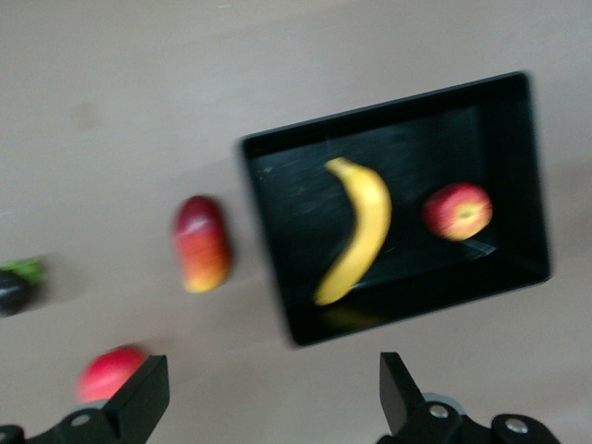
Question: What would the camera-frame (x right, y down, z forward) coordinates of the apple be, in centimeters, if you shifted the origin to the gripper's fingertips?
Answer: (20.2, -8.2, 26.5)

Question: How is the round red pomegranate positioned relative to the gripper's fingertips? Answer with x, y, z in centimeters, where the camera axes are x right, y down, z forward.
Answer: (-22.5, 12.1, 27.8)

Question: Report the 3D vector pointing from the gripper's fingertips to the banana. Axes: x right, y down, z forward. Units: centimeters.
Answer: (8.4, -5.4, 29.5)

